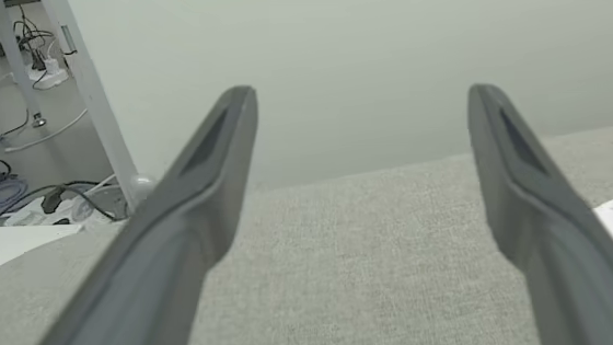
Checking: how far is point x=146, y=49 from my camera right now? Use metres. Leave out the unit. 0.602
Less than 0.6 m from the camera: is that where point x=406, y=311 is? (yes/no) yes
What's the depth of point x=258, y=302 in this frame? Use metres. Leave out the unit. 0.329
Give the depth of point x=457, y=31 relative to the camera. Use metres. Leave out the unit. 0.576
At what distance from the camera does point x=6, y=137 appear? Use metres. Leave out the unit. 1.514
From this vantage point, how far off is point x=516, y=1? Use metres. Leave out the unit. 0.553
